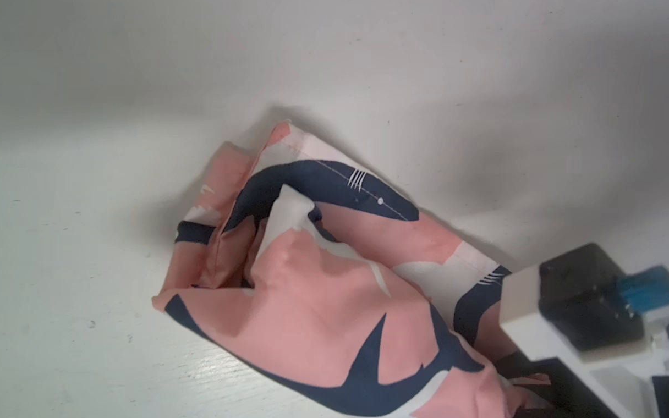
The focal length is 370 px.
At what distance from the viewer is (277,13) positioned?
196mm

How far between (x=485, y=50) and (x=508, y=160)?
0.066m

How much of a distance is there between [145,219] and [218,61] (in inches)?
3.33

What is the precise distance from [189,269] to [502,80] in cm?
21.1

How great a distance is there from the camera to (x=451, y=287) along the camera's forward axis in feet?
0.777

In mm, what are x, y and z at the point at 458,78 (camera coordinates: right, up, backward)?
(74, 73, -228)

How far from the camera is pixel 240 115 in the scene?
0.647 ft

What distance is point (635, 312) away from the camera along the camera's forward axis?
0.130m

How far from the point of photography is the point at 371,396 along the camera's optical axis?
0.567 feet

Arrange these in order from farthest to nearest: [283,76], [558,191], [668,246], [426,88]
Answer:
[668,246]
[558,191]
[426,88]
[283,76]

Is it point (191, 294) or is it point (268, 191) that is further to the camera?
point (268, 191)

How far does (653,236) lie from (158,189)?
0.362 metres

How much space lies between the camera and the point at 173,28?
0.184 metres

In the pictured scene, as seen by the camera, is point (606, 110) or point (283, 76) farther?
point (606, 110)

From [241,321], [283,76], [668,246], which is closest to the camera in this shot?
[241,321]

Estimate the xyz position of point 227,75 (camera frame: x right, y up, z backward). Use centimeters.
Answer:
(-5.5, 6.3, -19.3)

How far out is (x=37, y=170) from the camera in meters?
0.176

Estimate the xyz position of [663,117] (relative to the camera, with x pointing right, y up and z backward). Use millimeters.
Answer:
(243, 62, -279)

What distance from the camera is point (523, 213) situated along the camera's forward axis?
257 millimetres

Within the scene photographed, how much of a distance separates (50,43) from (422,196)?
20.4 centimetres

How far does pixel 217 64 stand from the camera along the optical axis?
191 millimetres

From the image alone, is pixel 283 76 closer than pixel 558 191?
Yes

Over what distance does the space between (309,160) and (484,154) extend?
118mm
